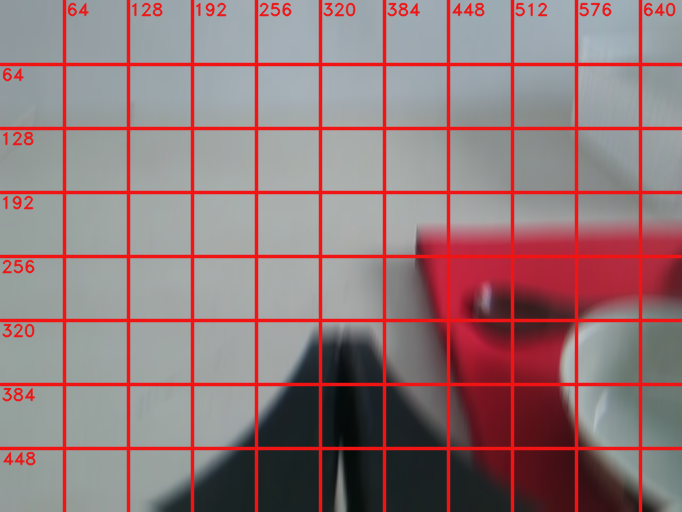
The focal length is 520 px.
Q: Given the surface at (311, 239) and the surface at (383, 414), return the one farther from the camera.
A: The surface at (311, 239).
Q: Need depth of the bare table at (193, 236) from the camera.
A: 18.2 in.
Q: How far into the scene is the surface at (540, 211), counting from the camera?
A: 19.1 in.
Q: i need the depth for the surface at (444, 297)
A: 14.6 in.
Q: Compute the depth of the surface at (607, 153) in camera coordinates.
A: 21.8 in.
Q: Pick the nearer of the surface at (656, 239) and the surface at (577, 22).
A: The surface at (656, 239).
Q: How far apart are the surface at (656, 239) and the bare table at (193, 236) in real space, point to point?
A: 15.3 in.
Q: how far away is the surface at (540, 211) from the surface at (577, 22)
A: 12.0 in.
